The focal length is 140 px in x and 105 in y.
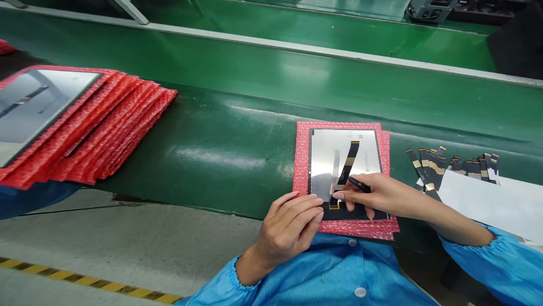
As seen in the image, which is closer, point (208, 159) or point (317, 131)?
point (317, 131)

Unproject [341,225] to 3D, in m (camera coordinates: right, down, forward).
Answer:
(0.118, 0.168, 0.214)

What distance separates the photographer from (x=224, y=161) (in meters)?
0.330

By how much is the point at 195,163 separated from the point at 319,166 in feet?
0.852

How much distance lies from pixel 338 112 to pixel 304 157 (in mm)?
178

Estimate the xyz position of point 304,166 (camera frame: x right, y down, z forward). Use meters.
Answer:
(0.065, 0.037, 0.267)

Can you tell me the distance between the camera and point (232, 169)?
1.043ft

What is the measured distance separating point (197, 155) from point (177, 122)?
12.2cm

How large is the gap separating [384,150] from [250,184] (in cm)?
29.6

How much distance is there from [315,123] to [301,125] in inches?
1.22

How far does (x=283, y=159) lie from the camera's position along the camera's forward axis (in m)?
0.296

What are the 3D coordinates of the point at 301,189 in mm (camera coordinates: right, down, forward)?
(56, 92, 257)

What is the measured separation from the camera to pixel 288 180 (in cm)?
27.9

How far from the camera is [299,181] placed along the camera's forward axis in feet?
0.863

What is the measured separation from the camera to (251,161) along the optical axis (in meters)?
0.313

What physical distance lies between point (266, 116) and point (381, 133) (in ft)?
0.901

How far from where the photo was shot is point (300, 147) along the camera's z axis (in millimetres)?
283

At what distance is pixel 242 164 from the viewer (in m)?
0.317

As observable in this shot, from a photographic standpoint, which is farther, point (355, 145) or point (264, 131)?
point (264, 131)

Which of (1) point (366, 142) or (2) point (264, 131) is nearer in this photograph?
(1) point (366, 142)

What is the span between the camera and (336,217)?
0.225m
